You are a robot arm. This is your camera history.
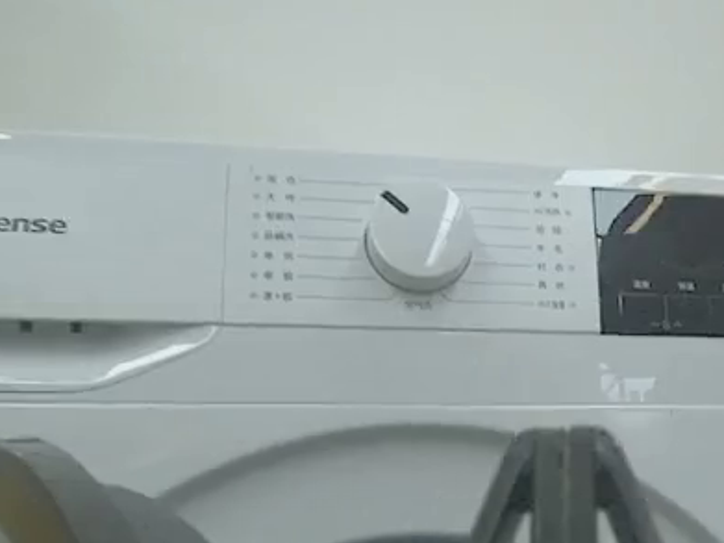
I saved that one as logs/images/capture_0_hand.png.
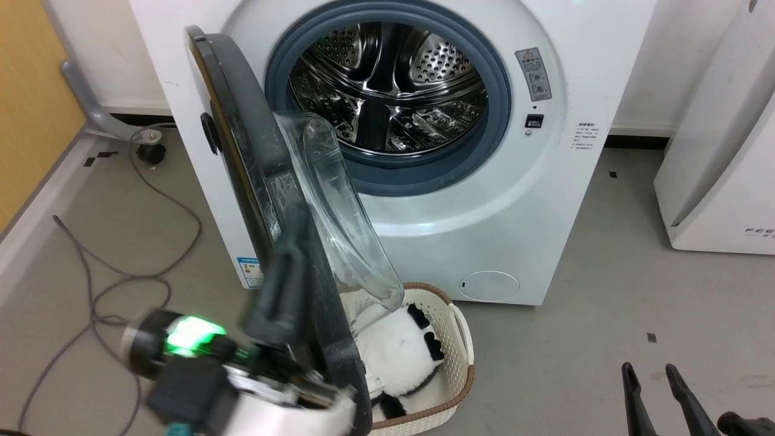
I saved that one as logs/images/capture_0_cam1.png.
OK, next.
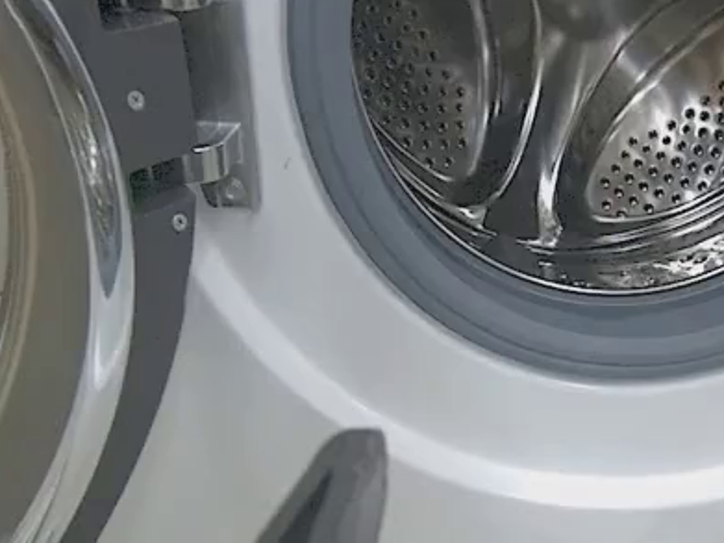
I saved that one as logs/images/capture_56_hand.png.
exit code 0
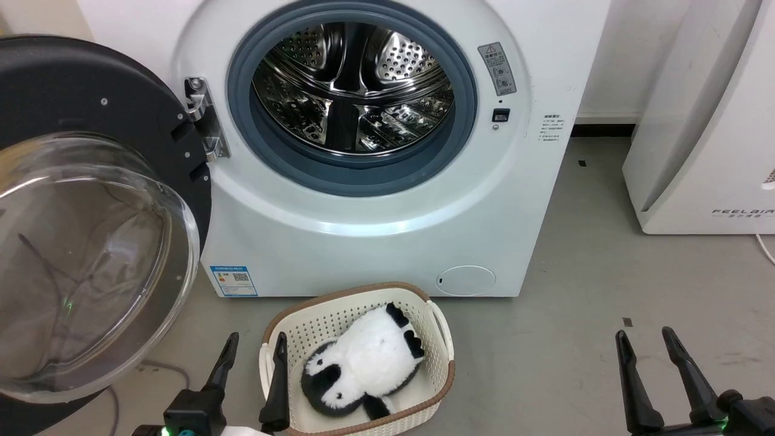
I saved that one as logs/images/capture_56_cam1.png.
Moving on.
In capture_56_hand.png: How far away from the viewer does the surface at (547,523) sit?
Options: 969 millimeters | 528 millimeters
528 millimeters
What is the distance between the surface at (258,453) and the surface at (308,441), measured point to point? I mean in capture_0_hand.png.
25 millimeters
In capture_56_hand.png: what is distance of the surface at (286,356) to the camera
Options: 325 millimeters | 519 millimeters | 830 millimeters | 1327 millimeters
519 millimeters
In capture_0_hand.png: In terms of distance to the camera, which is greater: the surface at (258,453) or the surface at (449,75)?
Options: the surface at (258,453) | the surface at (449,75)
the surface at (449,75)
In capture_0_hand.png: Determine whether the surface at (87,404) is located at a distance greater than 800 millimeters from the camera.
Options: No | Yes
No
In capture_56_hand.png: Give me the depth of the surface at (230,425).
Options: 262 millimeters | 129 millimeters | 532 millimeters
532 millimeters
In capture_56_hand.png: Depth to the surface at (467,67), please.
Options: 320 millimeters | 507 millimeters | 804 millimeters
804 millimeters
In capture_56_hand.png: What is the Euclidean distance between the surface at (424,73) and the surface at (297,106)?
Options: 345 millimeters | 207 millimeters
345 millimeters
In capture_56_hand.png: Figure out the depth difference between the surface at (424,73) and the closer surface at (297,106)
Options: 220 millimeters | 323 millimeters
323 millimeters
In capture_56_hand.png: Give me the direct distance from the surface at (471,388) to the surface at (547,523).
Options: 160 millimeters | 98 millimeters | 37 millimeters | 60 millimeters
98 millimeters
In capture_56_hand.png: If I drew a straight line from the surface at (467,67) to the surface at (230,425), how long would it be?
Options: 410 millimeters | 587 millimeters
410 millimeters
